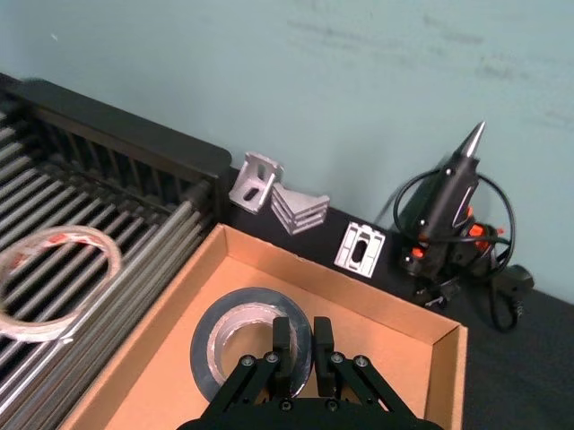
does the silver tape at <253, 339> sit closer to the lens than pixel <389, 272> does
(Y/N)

Y

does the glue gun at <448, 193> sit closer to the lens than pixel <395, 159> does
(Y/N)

Y

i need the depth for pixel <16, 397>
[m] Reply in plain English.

Looking through the camera, pixel <16, 397> is about 0.162 m away.

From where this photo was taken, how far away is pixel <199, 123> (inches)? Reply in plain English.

In this image, the depth of pixel <199, 123> is roughly 15.2 in.

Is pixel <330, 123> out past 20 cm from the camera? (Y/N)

Y

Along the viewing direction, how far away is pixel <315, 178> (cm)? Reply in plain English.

Pixel <315, 178> lies at roughly 36.6 cm from the camera.

